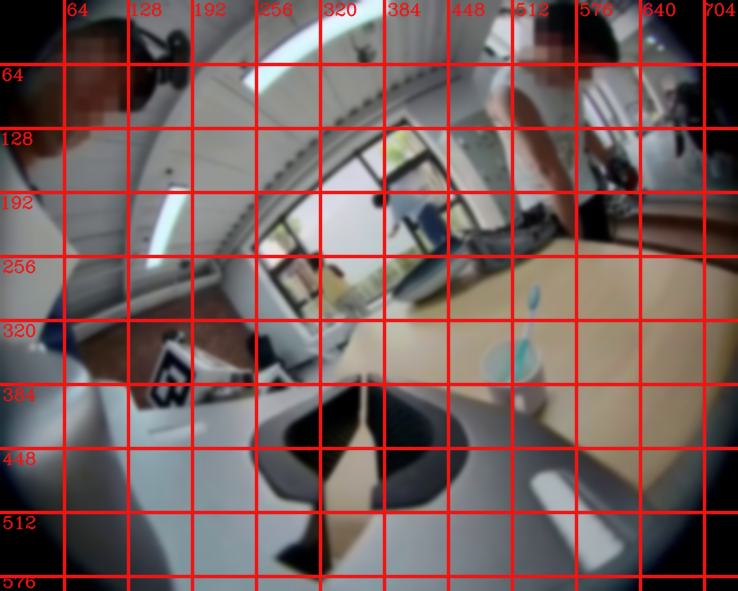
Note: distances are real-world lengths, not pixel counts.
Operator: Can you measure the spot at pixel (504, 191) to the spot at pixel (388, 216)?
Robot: 5.2 ft
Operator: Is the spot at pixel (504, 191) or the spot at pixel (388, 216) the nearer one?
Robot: the spot at pixel (504, 191)
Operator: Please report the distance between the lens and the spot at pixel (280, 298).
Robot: 9.9 ft
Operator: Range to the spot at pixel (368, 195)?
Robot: 8.0 ft
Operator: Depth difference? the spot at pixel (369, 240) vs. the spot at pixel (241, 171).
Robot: 3.4 ft
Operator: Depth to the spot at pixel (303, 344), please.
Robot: 10.0 ft
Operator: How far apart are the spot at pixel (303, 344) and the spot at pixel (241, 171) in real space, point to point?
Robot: 9.4 ft
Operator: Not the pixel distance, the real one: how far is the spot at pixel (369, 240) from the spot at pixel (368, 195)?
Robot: 2.3 ft
